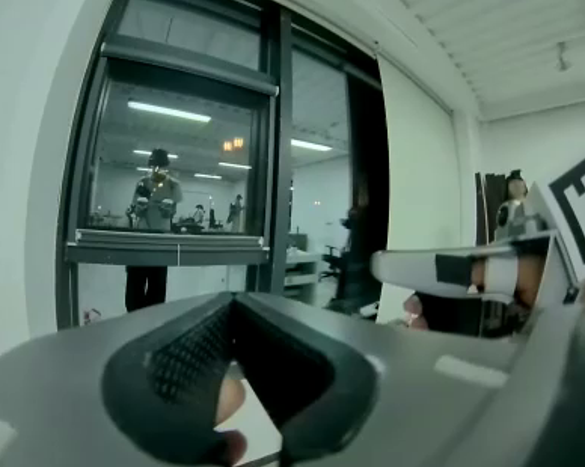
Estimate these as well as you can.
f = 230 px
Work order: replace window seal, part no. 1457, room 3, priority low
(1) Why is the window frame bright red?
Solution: The window frame isn't red; it's dark grey or black.
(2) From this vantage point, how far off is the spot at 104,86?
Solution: approx. 529 millimeters
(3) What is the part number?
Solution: Part no. 1457
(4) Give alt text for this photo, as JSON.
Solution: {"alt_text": "Fisheye view past a dark gripper toward a dark-framed window at night, with a person and ceiling lights reflected in the glass of a white room."}
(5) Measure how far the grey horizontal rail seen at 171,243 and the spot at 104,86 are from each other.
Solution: approx. 658 millimeters
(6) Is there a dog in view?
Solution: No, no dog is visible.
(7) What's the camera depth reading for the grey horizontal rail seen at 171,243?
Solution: approx. 747 millimeters
